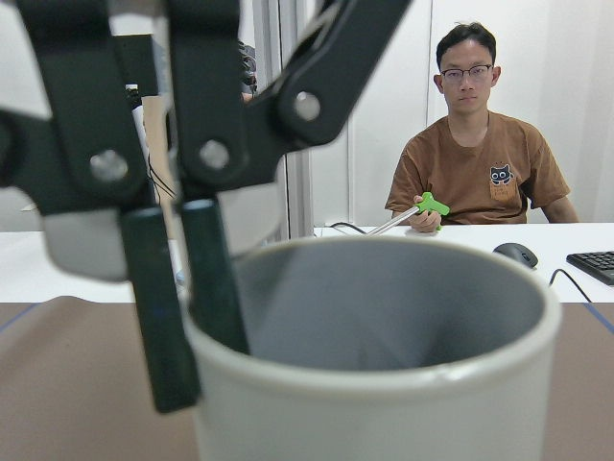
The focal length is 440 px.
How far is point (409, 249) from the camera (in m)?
0.15
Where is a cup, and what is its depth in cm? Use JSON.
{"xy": [399, 348], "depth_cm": 14.8}
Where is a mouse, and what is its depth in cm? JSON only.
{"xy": [512, 250], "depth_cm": 100.6}
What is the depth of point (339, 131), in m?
0.10
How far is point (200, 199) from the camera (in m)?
0.09
